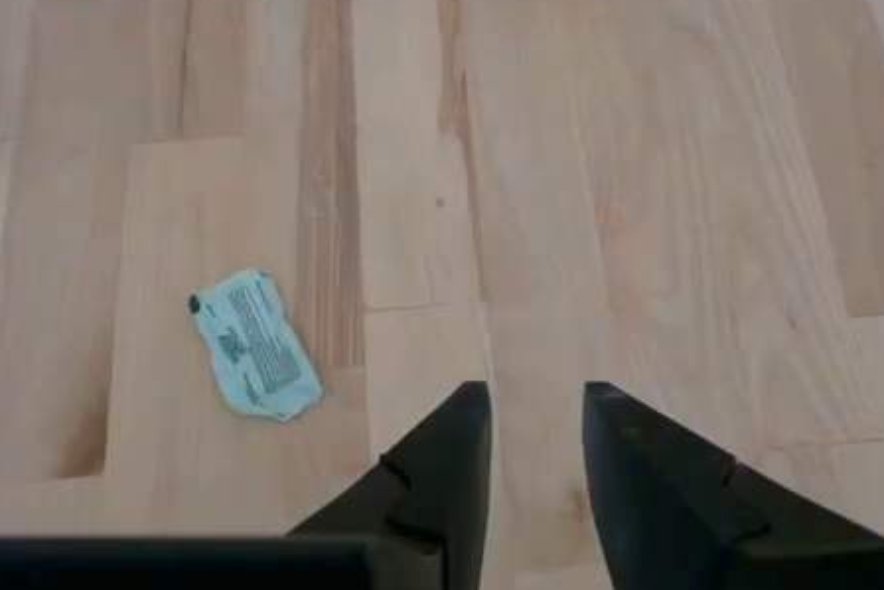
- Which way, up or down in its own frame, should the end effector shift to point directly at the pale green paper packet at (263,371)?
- down
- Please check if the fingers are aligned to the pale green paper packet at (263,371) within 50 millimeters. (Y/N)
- N
